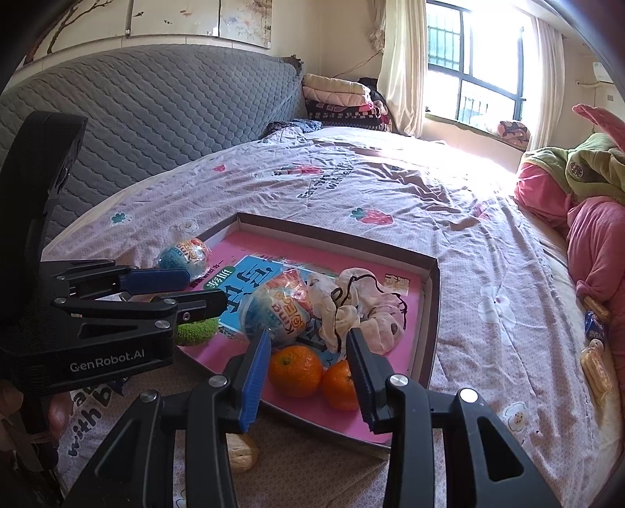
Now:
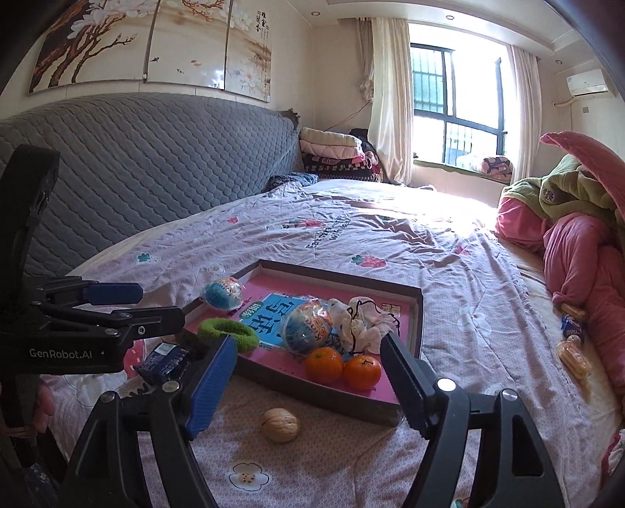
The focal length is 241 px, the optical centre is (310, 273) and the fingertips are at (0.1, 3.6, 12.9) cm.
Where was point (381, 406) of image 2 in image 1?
[362, 444]
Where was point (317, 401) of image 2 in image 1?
[284, 418]
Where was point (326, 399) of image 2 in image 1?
[294, 421]
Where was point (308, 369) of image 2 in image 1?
[272, 377]
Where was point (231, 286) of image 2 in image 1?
[191, 251]
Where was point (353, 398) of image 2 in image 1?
[324, 430]
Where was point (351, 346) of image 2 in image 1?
[335, 348]
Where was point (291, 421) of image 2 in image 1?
[242, 453]
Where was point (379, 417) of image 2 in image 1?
[362, 451]
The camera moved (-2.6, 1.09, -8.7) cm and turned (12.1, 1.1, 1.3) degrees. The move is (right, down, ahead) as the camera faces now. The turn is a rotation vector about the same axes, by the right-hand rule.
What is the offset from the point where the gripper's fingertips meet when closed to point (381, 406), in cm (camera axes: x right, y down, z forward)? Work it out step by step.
Same point in image 1: (362, 444)
Lens distortion: too large to triangulate
Depth by eye ≈ 17.7 cm
Right of the camera ≈ 6.1 cm
Down from the camera ≈ 11.4 cm
Offset = (right, down, depth) - fingertips = (6.1, 11.4, 17.7) - (0.1, 3.6, 12.9) = (6.0, 7.8, 4.8) cm
Would the fingertips close on that exact spot? no
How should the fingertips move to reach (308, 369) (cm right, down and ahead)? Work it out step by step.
Same point in image 1: (272, 377)
Lens distortion: small
Corrected for the turn = (272, 377) rotated by (-12.1, -1.1, -1.3) degrees = (265, 446)
Disparity in y = 446 - 369 = 77 px
Pixels from centre = 446 - 273 = 173 px
Depth = (focal length * move down - pixels from centre * move ahead) / disparity = (241 * 1.09 - 173 * (-8.7)) / 77 = (262.69 - (-1505.1)) / 77 = 1767.79 / 77 = 23.0 cm
Right of the camera ≈ -0.2 cm
Down from the camera ≈ 9.7 cm
Offset = (right, down, depth) - fingertips = (-0.2, 9.7, 23.0) - (0.1, 3.6, 12.9) = (-0.3, 6.1, 10.1) cm
Would the fingertips close on that exact spot? no
